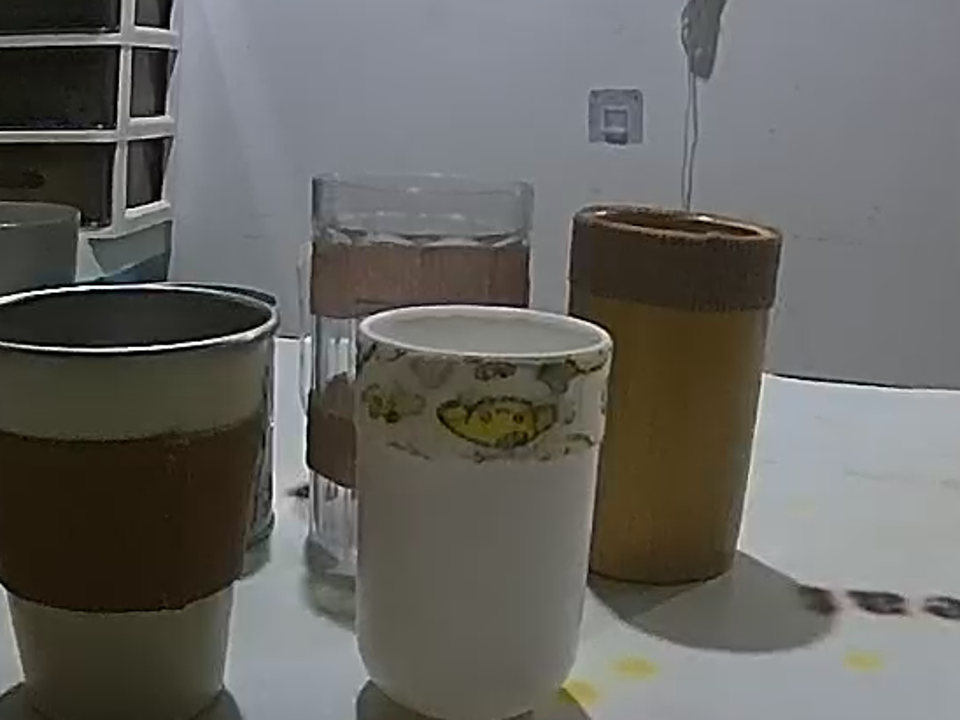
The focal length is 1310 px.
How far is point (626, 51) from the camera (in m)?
1.290
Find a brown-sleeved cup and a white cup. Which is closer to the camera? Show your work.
Brown-sleeved cup: at (678, 288), depth ≈ 42.0 cm
White cup: at (473, 407), depth ≈ 31.4 cm
Depths: 31.4 < 42.0
Closer to the camera: white cup
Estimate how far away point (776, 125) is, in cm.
129.4
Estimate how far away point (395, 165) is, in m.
1.359
